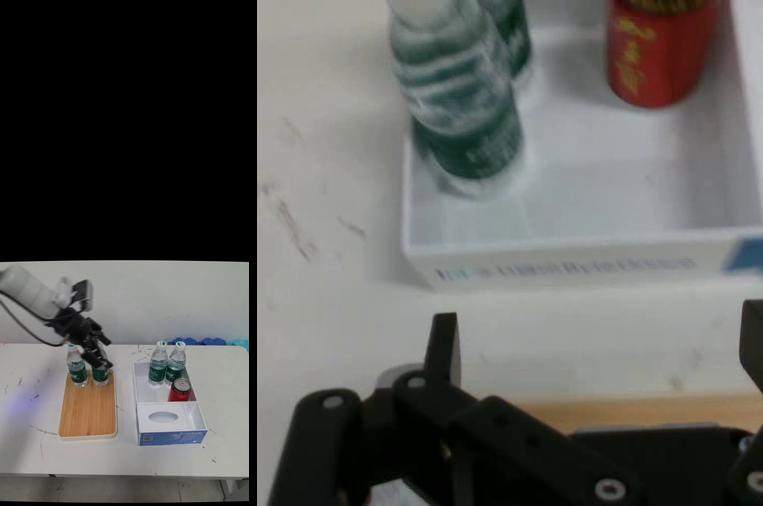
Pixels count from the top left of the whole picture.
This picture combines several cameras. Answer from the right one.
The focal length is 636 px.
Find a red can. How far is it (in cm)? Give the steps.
Location: (657, 54)
Edges: (607, 54), (706, 54)
Span in the image = 706 - 607 = 99 px
Physical span ≈ 6.0 cm
Depth = focal length * physical span / span in the image = 636 * 6.0 / 99 = 38.5 cm
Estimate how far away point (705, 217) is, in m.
0.41
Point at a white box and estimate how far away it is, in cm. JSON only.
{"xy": [577, 265], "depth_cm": 37.0}
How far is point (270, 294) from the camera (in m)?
0.44
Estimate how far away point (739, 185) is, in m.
0.38
